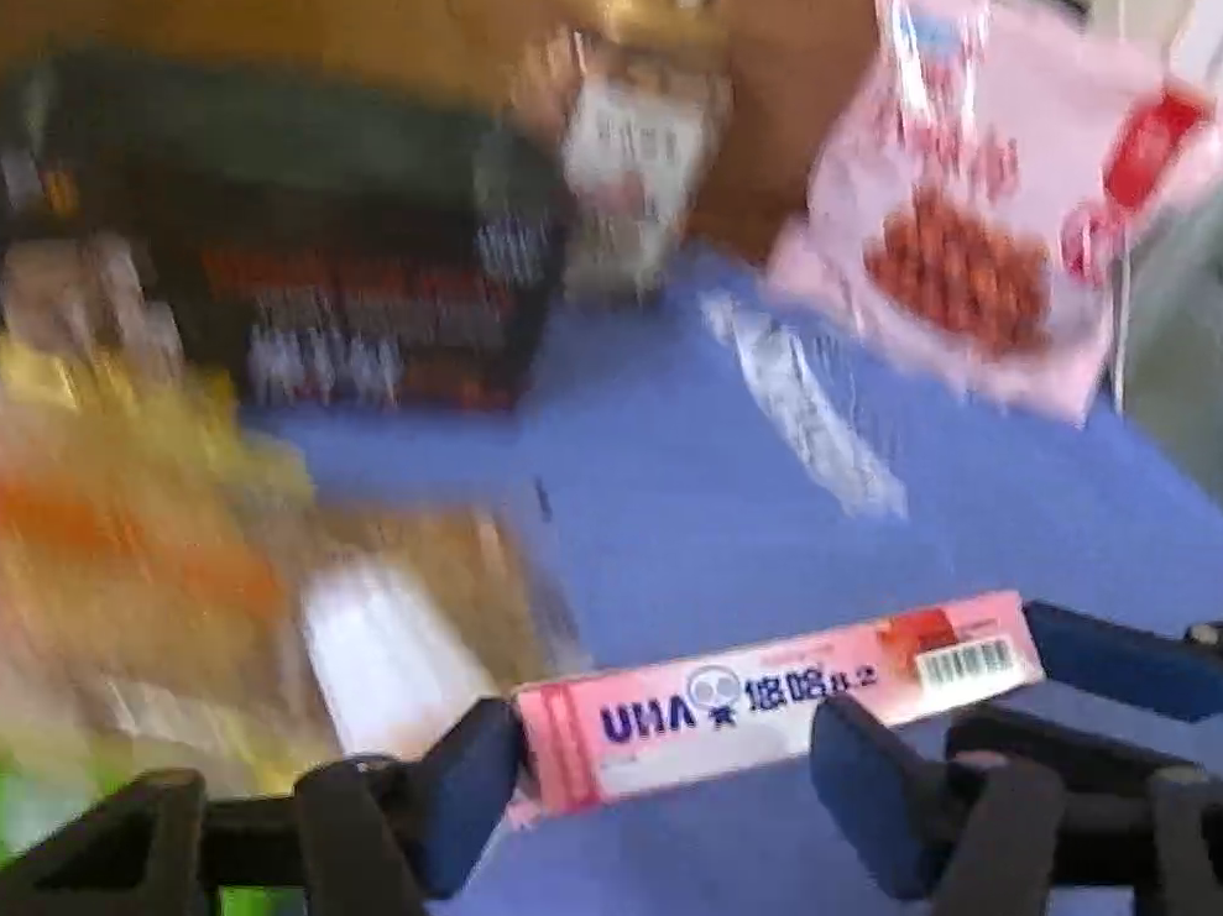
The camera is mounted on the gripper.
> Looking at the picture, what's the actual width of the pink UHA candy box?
2.1 centimetres.
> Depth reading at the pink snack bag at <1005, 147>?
45.0 centimetres.
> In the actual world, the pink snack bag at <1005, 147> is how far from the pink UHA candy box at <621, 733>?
42.3 centimetres.
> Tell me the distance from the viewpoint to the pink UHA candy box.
14.7 centimetres.
